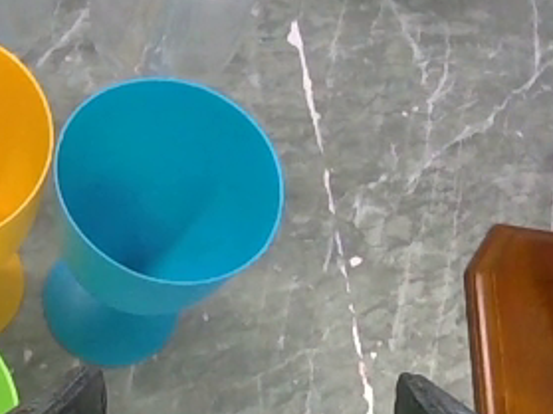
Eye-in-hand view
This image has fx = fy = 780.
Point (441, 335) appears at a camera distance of 48.5 centimetres.
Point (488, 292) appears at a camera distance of 49.4 centimetres.
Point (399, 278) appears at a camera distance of 49.2 centimetres.
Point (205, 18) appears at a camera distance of 31.6 centimetres.
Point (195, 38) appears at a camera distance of 32.6 centimetres.
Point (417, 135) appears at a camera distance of 54.3 centimetres.
